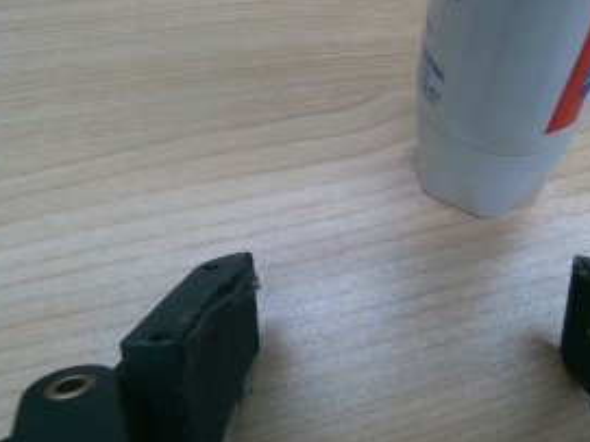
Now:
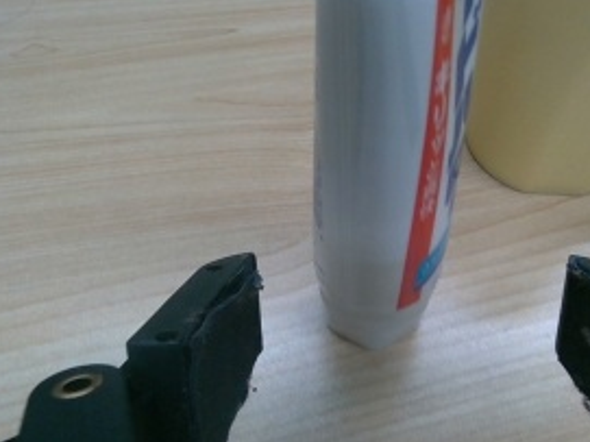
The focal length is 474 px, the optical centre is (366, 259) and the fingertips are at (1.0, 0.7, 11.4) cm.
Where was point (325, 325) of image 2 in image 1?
[419, 189]
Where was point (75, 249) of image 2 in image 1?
[98, 108]
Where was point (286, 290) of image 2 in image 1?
[360, 151]
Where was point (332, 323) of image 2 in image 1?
[428, 185]
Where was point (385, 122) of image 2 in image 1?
out of view
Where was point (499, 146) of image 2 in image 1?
out of view
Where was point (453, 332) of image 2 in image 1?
[583, 199]
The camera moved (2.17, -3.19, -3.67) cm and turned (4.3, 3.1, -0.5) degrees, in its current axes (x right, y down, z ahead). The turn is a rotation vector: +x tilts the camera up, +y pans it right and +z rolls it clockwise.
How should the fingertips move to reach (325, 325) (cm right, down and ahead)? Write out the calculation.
Match in image 1: (419, 189)
Lens distortion: small
Corrected for the turn = (419, 189) rotated by (-4.3, -3.1, 0.5) degrees = (393, 226)
Parallax in y = 226 - 325 = -99 px
Pixels from centre = 226 - 259 = -33 px
Depth = (focal length * move down - pixels from centre * move ahead) / parallax = (474 * (-3.19) - (-33) * (-3.67)) / (-99) = (-1512.06 - 121.11) / (-99) = -1633.17 / (-99) = 16.5 cm
Right of the camera = (x - centre x) * depth / focal length = (325 - 366) * 16.5 / 474 = -1.4 cm
Down from the camera = (y - centre y) * depth / focal length = (325 - 259) * 16.5 / 474 = 2.3 cm
From the fingertips = (right, down, depth) - fingertips = (-1.4, 2.3, 16.5) - (1.0, 0.7, 11.4) = (-2.4, 1.6, 5.1) cm
Would the fingertips close on that exact spot? no
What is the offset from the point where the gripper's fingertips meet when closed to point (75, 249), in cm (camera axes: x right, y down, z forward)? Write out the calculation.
Match in image 1: (98, 108)
Lens distortion: small
Corrected for the turn = (98, 108) rotated by (-4.3, -3.1, 0.5) degrees = (70, 140)
Parallax in y = 140 - 249 = -109 px
Pixels from centre = 140 - 259 = -119 px
Depth = (focal length * move down - pixels from centre * move ahead) / parallax = (474 * (-3.19) - (-119) * (-3.67)) / (-109) = (-1512.06 - 436.73) / (-109) = -1948.79 / (-109) = 17.9 cm
Right of the camera = (x - centre x) * depth / focal length = (75 - 366) * 17.9 / 474 = -11.0 cm
Down from the camera = (y - centre y) * depth / focal length = (249 - 259) * 17.9 / 474 = -0.4 cm
From the fingertips = (right, down, depth) - fingertips = (-11.0, -0.4, 17.9) - (1.0, 0.7, 11.4) = (-12.0, -1.1, 6.5) cm
Would the fingertips close on that exact spot? no
